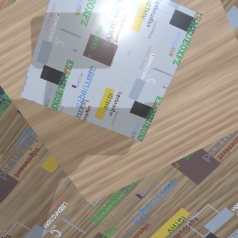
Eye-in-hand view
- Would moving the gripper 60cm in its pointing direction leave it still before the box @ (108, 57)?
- no
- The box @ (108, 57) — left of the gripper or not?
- yes
